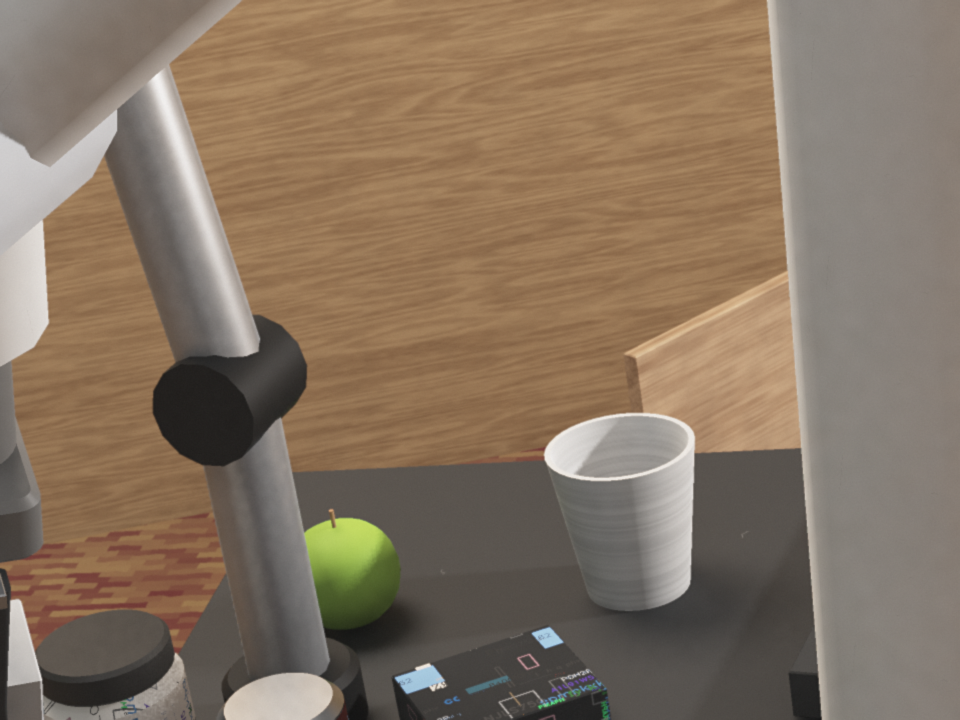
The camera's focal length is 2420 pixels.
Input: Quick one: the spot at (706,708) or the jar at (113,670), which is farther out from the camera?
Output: spot at (706,708)
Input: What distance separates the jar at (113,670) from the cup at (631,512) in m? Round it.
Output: 0.3
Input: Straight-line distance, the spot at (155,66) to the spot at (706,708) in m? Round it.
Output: 0.6
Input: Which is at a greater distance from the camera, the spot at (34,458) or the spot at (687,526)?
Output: spot at (34,458)
